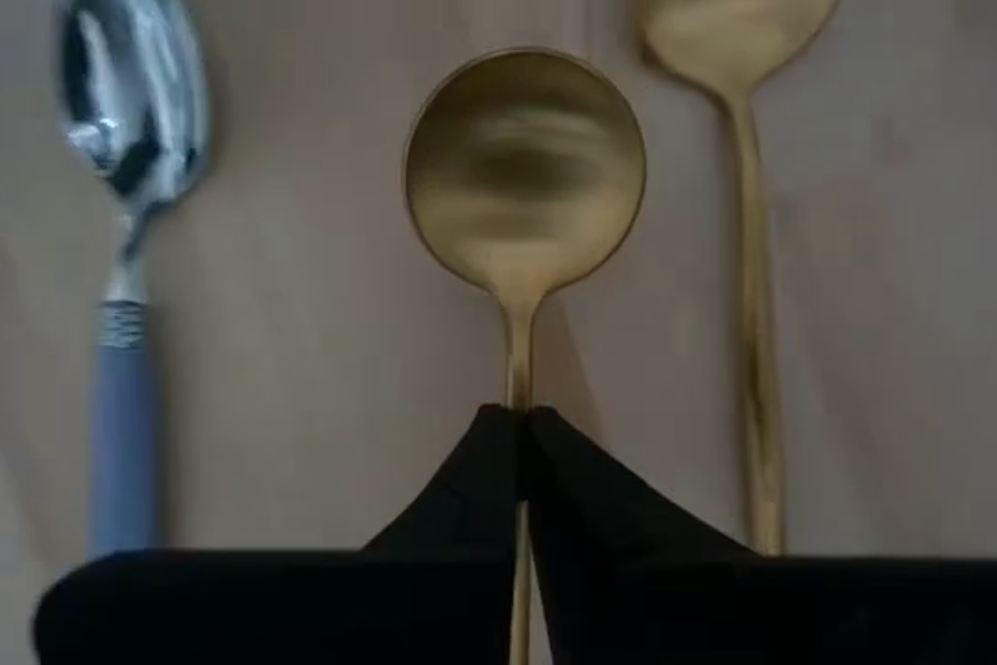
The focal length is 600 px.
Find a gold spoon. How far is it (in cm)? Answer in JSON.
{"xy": [525, 163], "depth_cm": 10.4}
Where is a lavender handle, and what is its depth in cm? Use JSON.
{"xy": [126, 499], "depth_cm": 13.7}
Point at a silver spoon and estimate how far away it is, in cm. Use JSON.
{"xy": [130, 58], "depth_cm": 12.2}
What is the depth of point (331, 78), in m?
0.131
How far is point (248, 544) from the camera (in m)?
0.140
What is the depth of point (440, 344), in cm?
13.4
